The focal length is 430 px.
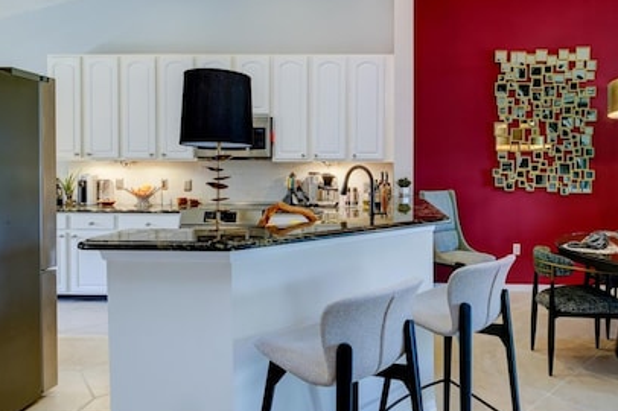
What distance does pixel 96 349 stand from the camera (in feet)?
11.2

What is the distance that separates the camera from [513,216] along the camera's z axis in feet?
14.1

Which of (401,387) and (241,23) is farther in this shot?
(241,23)

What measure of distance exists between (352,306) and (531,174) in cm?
373

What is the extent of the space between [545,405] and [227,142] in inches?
85.6

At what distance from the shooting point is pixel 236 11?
4774 mm

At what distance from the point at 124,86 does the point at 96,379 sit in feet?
9.46

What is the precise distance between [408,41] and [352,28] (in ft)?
2.75

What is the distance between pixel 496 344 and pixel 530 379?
51 cm

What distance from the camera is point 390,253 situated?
203cm

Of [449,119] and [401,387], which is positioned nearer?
[401,387]

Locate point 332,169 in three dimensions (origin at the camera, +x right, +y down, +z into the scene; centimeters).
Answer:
(28, -40, 467)

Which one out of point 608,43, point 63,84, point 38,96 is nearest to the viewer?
point 38,96

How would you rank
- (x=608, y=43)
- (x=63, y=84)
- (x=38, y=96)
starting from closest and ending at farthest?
(x=38, y=96) → (x=608, y=43) → (x=63, y=84)

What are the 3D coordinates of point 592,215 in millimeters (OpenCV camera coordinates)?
(2976, 111, 4121)

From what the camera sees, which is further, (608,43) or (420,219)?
(608,43)

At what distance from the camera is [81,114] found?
4.73 metres

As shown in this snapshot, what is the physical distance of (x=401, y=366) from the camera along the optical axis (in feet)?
4.79

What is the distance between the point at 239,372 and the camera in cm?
161

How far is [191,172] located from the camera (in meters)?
4.96

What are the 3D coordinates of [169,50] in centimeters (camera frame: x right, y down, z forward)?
(-148, -171, 490)

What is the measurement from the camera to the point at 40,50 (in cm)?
506

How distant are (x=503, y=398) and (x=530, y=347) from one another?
2.57 ft
